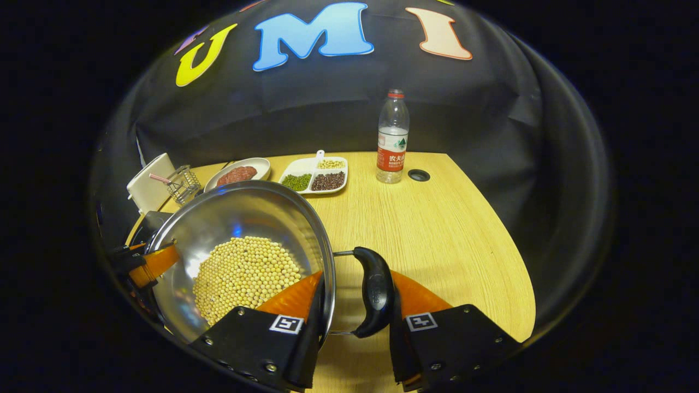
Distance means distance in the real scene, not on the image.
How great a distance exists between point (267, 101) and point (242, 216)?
401 millimetres

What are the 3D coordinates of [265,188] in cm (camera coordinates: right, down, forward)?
(-9.9, -1.6, 18.5)

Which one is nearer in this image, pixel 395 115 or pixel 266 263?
pixel 266 263

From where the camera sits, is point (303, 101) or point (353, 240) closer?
point (353, 240)

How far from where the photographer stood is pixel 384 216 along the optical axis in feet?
0.998

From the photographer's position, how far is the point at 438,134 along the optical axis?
0.445 meters

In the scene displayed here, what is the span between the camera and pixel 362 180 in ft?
1.295

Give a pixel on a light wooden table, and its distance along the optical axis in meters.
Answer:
[437,229], 0.271 meters

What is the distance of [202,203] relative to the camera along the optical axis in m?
0.187

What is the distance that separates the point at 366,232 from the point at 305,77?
0.456m

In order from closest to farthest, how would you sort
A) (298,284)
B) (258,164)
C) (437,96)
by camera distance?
(298,284) → (437,96) → (258,164)

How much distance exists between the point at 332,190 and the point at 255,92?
410mm

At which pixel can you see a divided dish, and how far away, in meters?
(314,176), 0.397 meters

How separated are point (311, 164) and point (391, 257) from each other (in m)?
0.325

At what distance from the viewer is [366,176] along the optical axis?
0.407m

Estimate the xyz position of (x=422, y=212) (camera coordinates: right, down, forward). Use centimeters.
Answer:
(13.3, 2.5, 30.5)

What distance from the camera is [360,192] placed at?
14.18 inches

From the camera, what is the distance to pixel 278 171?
44.9 cm

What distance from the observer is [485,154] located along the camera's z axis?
1.476 feet
